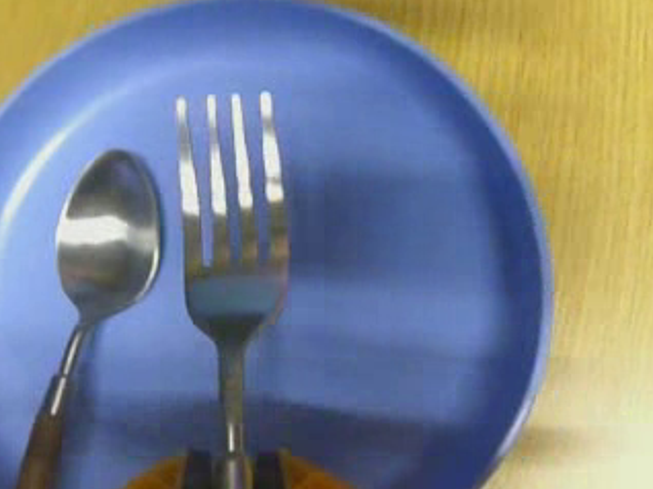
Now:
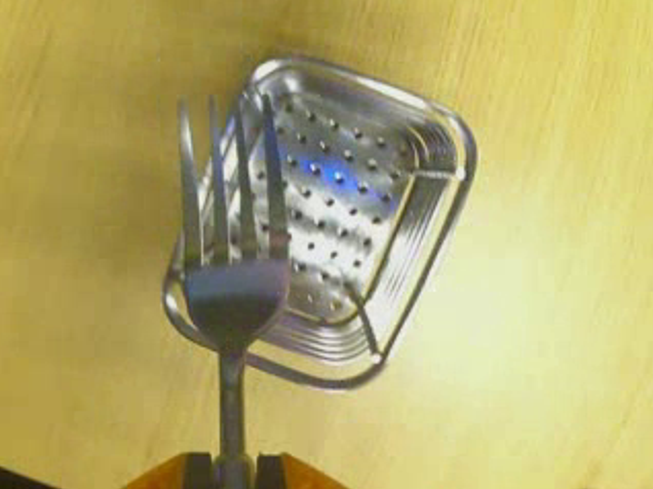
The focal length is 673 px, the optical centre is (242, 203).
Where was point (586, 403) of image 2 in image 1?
out of view
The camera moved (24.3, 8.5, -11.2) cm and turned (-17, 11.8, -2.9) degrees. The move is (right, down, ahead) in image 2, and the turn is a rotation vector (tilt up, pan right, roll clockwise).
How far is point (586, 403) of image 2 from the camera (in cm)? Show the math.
Same point in image 1: out of view, so can't triangulate
Estimated depth ≈ 28.6 cm
